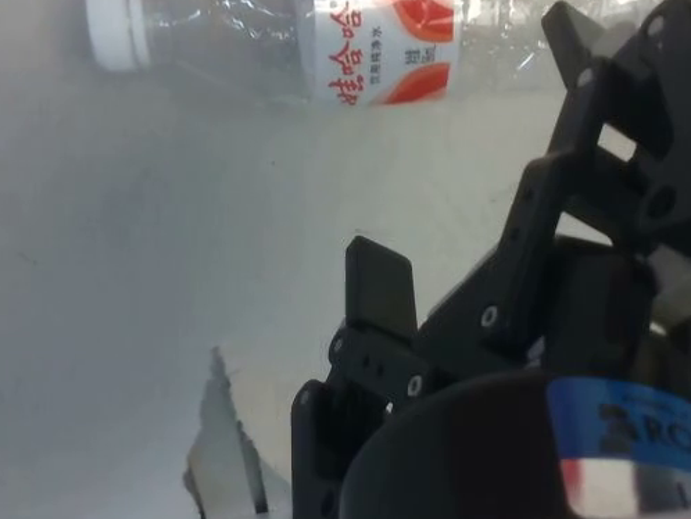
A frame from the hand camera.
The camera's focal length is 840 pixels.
Along the camera's viewing axis, the bottle seen at <376, 13> is 0.271 m out.
The surface at <459, 189> sits 0.404 m from the camera.
The photo places the surface at <249, 10> at a depth of 0.274 m.
Seen from the camera, of the surface at <332, 40> and the surface at <278, 175> the further one is the surface at <278, 175>.
In camera coordinates, the surface at <364, 233> has a depth of 0.412 m.
The camera is separated from the surface at <268, 136> by 0.368 m.
